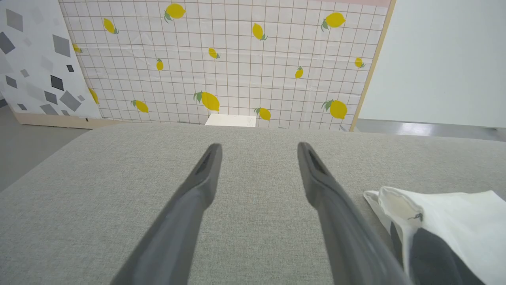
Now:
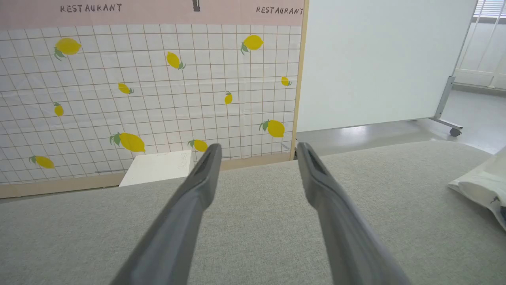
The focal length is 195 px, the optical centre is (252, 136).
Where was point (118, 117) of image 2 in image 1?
[203, 78]
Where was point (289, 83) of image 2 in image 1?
[362, 65]
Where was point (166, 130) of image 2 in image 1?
[239, 95]
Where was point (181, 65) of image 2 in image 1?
[263, 37]
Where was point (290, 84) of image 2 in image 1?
[363, 66]
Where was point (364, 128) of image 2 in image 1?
[430, 127]
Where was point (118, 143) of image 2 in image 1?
[199, 100]
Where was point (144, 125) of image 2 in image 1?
[222, 88]
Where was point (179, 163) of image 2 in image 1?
[245, 125]
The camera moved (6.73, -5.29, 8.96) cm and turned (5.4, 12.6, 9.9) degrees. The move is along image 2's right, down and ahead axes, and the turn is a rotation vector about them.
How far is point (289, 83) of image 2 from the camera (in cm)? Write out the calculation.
In image 1: (362, 65)
Lens distortion: small
Without the rotation = (362, 65) rotated by (-5.4, -12.6, -9.9) degrees = (298, 78)
Shift in x = 298 - 289 = 9 px, too small to triangulate
Depth by eye ≈ 81.1 cm
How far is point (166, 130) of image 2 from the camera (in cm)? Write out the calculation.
In image 1: (239, 95)
Lens distortion: small
Without the rotation = (239, 95) rotated by (-5.4, -12.6, -9.9) degrees = (190, 119)
Shift in x = 190 - 166 = 24 px
Pixels from centre = 190 - 252 = -62 px
Depth = (focal length · move right - pixels from centre · move ahead) / shift = (195 · 6.73 - (-62) · 8.96) / 24 = (1312.35 - (-555.52)) / 24 = 1867.87 / 24 = 77.8 cm
